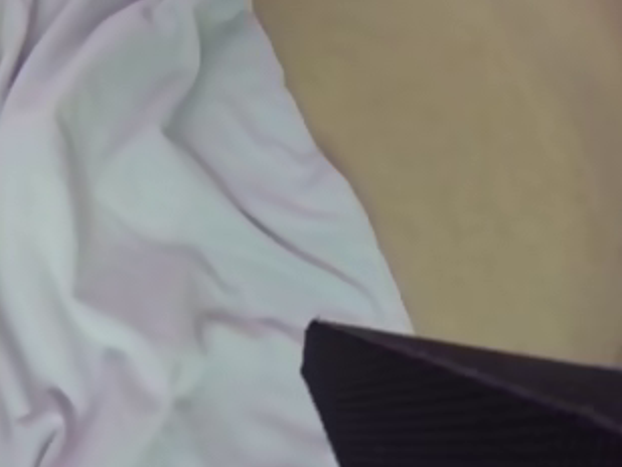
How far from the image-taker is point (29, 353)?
322 millimetres

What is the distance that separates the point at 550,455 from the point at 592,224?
21.31 inches

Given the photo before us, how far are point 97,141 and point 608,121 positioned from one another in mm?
476

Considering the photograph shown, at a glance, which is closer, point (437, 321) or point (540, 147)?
point (437, 321)

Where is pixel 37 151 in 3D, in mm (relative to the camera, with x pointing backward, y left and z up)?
(-348, 145, 43)

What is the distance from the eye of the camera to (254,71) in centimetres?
43.3

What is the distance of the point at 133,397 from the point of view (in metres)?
0.343

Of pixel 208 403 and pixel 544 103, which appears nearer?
pixel 208 403

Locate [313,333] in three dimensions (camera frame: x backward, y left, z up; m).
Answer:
(-0.113, -0.001, -0.016)

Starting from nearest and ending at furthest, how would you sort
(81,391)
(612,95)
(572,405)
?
(572,405) < (81,391) < (612,95)

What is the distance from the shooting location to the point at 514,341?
0.477 m

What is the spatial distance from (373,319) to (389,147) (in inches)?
4.64

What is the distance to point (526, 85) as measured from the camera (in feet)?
1.853

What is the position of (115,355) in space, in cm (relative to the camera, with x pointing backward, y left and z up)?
(-34.4, 9.7, -6.4)

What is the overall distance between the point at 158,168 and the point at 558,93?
379 millimetres

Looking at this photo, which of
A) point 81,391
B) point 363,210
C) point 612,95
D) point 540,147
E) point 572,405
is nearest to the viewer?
point 572,405

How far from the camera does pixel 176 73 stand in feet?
1.322

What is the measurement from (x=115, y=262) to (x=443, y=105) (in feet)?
0.900

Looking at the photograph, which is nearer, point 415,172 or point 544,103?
point 415,172

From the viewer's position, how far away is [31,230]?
33.8cm

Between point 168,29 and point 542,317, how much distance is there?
33.4 cm

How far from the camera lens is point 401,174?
468mm

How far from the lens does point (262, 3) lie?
456mm
